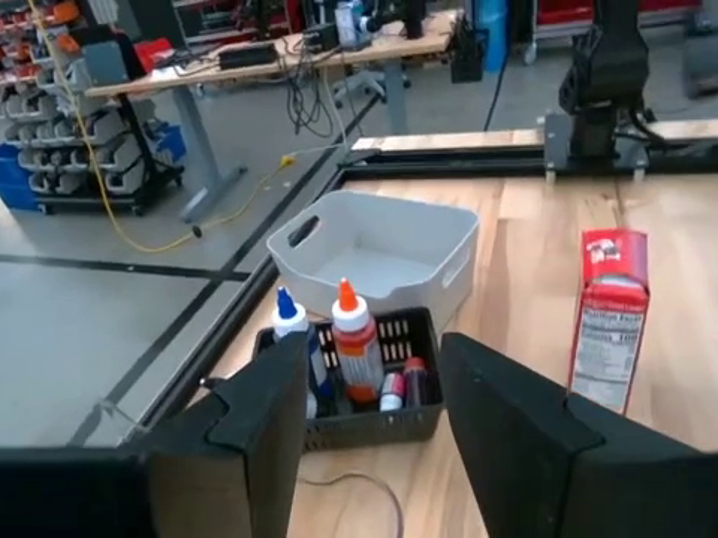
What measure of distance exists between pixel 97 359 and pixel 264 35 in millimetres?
1913

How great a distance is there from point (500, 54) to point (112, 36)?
2.72m

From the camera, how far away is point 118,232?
277.3 cm

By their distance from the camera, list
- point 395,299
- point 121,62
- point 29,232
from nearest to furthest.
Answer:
point 395,299 → point 121,62 → point 29,232

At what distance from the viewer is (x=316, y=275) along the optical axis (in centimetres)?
58.2

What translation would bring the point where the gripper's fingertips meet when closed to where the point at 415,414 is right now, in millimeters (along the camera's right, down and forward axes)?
(36, 87, 245)

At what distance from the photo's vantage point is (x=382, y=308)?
1.449ft

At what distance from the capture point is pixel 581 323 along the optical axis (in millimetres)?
331

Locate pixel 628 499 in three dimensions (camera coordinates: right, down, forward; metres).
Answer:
(0.027, 0.024, 0.050)

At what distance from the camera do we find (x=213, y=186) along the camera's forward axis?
2.97m

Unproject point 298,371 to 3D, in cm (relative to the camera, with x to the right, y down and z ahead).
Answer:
(-1.1, 1.9, 8.8)

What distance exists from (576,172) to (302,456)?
52.6 cm

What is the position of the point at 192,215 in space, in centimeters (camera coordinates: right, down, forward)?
(-98.1, -31.0, 278.8)

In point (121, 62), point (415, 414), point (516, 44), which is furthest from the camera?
point (516, 44)

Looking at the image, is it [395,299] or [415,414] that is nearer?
[415,414]

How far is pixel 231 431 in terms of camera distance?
62 mm

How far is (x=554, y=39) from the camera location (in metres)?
4.22

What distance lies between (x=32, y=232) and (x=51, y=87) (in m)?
0.99

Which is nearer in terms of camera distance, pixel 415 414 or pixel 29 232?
pixel 415 414

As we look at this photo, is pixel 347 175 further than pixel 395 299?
Yes

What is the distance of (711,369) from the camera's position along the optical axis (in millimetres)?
394

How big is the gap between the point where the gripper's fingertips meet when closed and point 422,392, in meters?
0.30

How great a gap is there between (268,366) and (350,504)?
0.30 metres

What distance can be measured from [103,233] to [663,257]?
292.2 cm

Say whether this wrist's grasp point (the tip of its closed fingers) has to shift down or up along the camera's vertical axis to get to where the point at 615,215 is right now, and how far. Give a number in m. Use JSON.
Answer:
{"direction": "up", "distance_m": 0.083}

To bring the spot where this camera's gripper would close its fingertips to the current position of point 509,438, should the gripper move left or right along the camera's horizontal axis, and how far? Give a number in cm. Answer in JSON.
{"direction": "right", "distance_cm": 1.9}

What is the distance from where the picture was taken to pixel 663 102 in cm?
294.6
